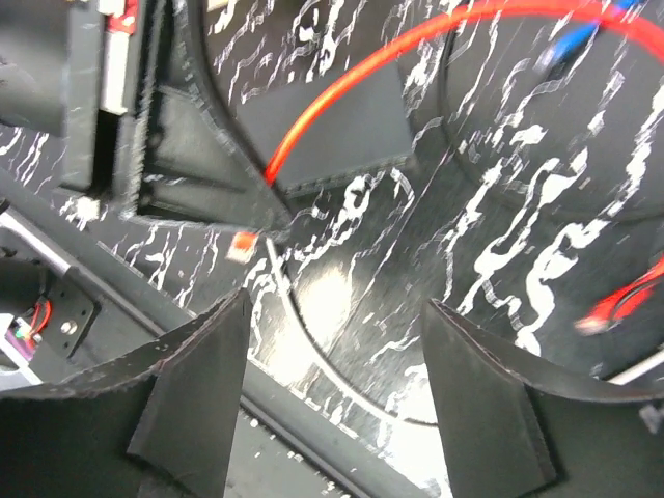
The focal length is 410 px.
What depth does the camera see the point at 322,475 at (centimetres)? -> Roughly 33.7 cm.
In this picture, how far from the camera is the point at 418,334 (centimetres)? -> Close to 33.1 cm.
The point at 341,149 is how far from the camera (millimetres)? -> Close to 351 mm.
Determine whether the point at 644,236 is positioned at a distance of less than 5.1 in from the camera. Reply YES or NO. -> NO
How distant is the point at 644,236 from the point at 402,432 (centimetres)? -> Just about 23.3 cm.
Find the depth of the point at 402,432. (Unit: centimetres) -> I'd estimate 32.3 cm.
